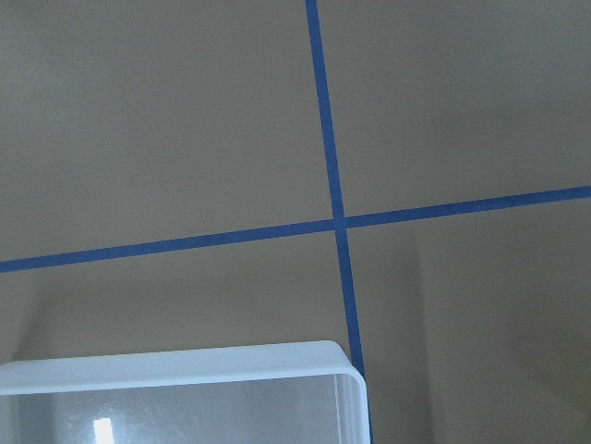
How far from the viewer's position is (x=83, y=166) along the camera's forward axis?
0.38m

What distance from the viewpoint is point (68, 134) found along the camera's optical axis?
1.260 ft

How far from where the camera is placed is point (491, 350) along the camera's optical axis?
0.37m

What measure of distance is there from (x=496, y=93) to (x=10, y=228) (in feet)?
1.46

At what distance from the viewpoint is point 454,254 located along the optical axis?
14.57 inches

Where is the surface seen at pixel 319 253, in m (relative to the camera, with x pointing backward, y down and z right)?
(-0.375, 0.026, 0.021)

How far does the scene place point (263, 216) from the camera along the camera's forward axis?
0.38 meters

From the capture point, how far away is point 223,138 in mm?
379

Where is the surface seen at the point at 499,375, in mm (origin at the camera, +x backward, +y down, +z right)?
(-368, 129, 174)

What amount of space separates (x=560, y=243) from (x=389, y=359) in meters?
0.18

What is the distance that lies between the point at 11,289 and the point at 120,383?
180 mm

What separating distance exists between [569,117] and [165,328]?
39.5 centimetres

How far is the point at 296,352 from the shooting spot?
33.8 cm

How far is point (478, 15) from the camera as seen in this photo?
37.1cm

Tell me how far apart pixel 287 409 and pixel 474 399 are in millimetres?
161

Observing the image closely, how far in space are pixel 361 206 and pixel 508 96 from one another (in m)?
0.16

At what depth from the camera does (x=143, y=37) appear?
0.38 metres

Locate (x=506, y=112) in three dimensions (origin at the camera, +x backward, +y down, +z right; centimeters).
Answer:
(-36.9, -9.6, 18.1)
